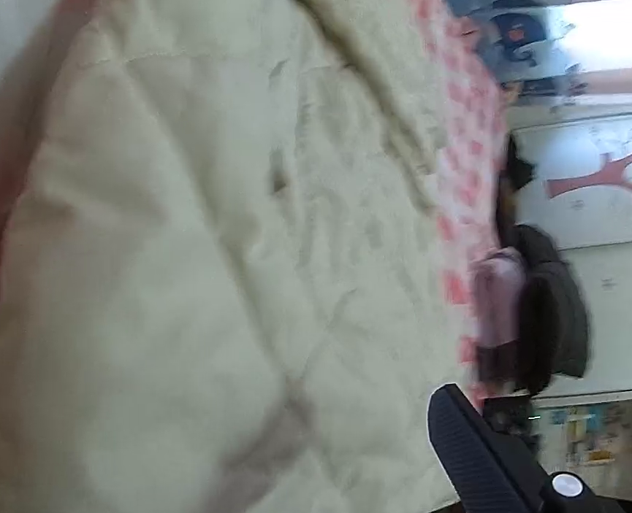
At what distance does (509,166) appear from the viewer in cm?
180.8

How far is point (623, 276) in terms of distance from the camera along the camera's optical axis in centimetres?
157.4

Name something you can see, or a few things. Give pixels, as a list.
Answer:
- cream quilted padded jacket (222, 255)

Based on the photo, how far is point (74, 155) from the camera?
0.251 feet

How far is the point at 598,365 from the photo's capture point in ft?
5.02

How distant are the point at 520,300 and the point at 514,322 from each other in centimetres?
4.8

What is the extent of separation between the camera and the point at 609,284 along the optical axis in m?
1.60

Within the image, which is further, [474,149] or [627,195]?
[627,195]

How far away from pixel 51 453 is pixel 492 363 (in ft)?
3.31

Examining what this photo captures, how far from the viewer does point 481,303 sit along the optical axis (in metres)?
0.95

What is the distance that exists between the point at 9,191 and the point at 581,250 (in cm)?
199.9

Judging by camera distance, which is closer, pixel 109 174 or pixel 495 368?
pixel 109 174

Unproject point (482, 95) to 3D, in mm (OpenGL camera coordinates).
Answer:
(535, 499, -1291)

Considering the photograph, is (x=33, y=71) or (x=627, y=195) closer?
(x=33, y=71)

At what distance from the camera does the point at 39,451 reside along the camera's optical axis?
0.199 feet

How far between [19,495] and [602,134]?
2.25 m

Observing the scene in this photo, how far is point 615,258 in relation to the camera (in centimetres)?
160.7

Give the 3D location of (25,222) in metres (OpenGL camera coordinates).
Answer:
(-0.054, 0.007, -0.073)
